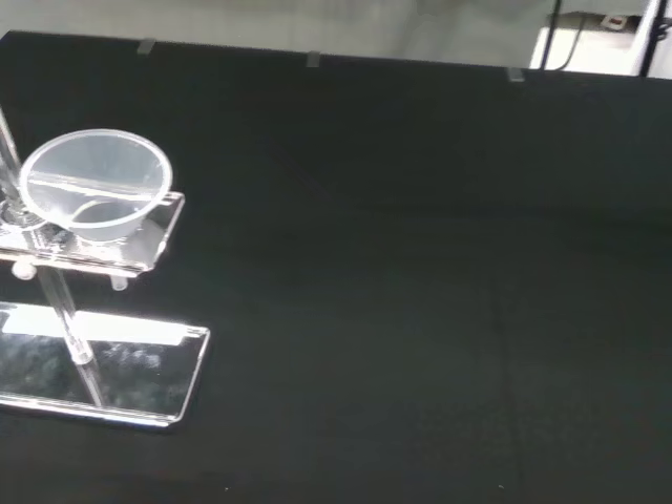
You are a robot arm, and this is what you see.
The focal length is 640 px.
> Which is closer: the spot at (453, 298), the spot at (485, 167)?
the spot at (453, 298)
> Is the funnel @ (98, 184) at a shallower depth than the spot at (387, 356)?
yes
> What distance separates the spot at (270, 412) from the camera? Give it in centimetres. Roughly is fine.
53 centimeters
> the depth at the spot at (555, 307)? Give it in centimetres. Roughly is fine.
63 centimeters
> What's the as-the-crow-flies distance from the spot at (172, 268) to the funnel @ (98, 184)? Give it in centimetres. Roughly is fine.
21 centimeters
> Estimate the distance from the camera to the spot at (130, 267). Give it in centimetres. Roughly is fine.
41 centimeters
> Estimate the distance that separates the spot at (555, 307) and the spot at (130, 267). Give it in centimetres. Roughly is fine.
42 centimeters
